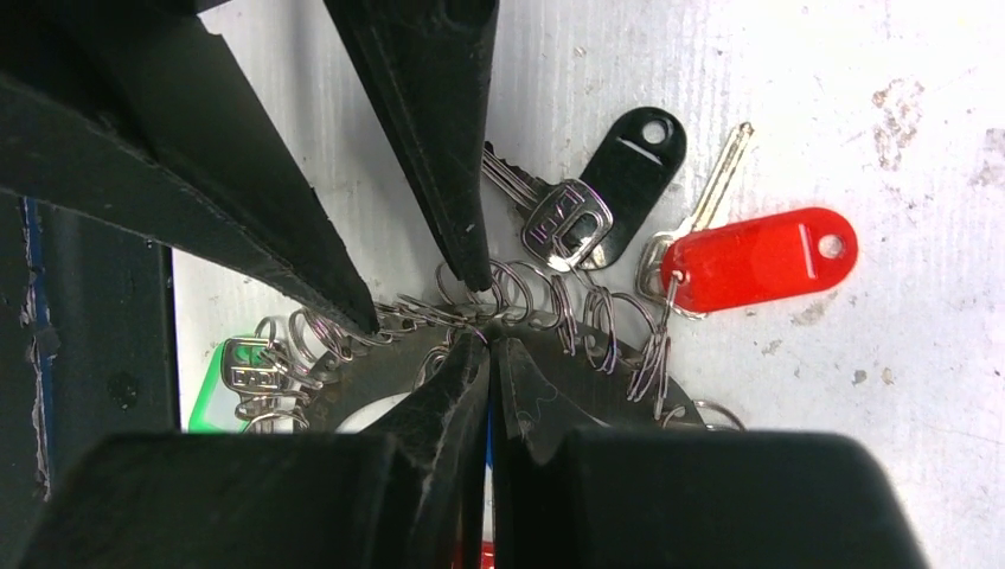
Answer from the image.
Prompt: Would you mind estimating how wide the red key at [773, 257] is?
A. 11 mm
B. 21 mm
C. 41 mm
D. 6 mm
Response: B

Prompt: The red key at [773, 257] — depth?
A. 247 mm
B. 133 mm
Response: B

